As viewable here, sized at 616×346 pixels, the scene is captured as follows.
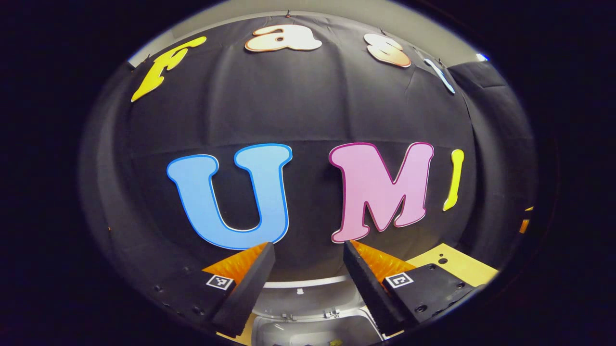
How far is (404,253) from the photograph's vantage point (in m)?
0.49

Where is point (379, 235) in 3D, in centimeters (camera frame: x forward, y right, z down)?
(42.8, 22.9, 21.3)

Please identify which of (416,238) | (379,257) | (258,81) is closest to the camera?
(379,257)

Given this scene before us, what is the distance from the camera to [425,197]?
0.41m

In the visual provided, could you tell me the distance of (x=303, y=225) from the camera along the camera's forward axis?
1.251 feet

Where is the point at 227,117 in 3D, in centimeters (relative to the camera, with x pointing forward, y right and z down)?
(29.4, -18.6, -15.7)

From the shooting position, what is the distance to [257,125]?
31.1 centimetres

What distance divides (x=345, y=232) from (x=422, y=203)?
296mm

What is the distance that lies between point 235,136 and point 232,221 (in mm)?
237

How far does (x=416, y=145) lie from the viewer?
0.36 m

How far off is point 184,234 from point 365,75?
2.480 ft

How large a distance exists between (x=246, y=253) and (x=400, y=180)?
0.42 m

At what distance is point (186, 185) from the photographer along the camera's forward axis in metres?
0.30

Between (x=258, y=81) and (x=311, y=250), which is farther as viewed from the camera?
(x=311, y=250)

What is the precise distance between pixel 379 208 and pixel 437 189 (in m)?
0.28

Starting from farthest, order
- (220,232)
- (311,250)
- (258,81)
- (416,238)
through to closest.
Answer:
1. (416,238)
2. (311,250)
3. (220,232)
4. (258,81)

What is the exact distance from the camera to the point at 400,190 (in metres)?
0.39

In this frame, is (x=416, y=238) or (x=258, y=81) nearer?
(x=258, y=81)

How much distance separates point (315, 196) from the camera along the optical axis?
36.8 cm

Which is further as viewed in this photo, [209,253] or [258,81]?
[209,253]

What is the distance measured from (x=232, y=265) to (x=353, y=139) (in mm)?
358

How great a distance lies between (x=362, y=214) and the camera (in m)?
0.39

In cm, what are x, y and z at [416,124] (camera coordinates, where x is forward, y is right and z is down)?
(35.7, 32.8, -18.2)
